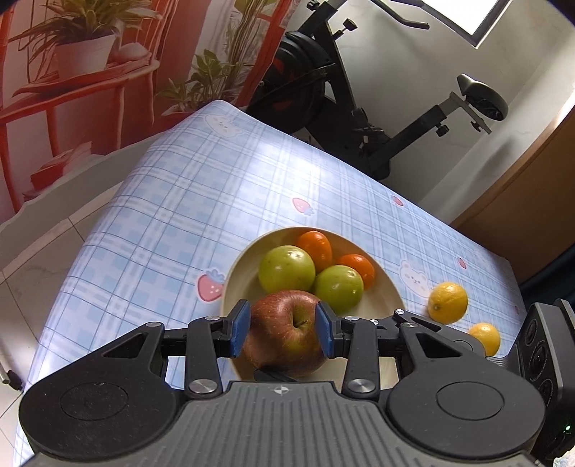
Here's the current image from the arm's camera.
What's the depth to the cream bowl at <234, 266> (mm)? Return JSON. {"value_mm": 205}
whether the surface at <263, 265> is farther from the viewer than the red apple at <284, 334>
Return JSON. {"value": true}
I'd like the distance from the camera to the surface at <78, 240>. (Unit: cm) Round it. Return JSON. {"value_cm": 63}
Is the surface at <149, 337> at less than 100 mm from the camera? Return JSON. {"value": true}
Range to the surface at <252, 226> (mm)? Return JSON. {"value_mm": 272}
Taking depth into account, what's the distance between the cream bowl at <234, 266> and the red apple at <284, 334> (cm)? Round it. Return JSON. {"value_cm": 8}
